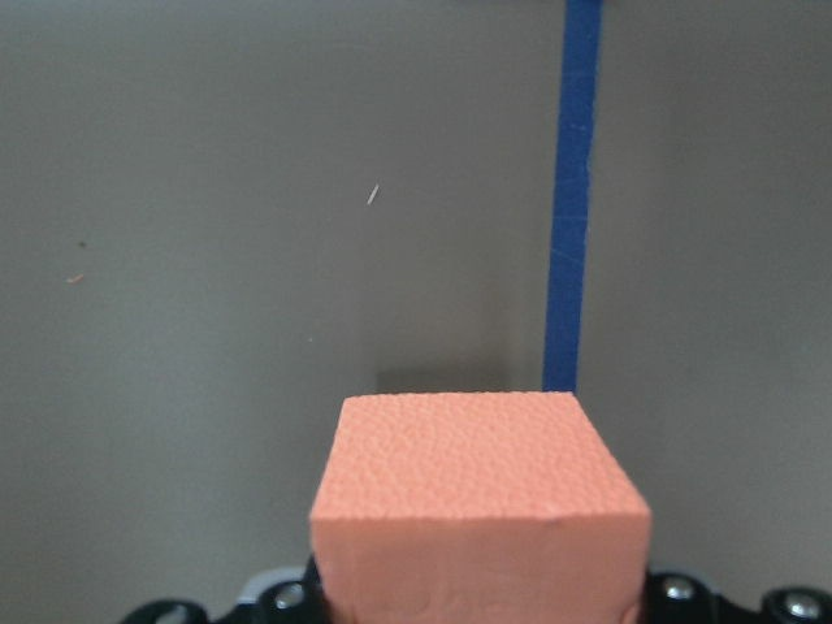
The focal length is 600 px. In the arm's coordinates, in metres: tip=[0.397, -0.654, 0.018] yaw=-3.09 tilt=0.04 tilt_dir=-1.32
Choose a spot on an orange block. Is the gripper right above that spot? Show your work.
Orange block: at (477, 507)
Going straight down, the gripper lands at: (459, 502)
Offset right in the picture ≈ -0.001 m
Offset up in the picture ≈ 0.027 m
Picture right, in the arm's axes = (cos(yaw), sin(yaw)) = (cos(-3.09), sin(-3.09)) = (-0.999, -0.052)
Picture up, in the arm's axes = (-sin(yaw), cos(yaw)) = (0.052, -0.999)
Move = offset right · picture right + offset up · picture up = -0.001 · (-0.999, -0.052) + 0.027 · (0.052, -0.999) = (0.002, -0.027) m
New position = tip + move = (0.397, -0.654) + (0.002, -0.027) = (0.399, -0.681) m
Length of the move = √(0.002² + (-0.027)²) = 0.027 m
Lined up (within 0.02 m)? 0.027 ≥ 0.02, so no
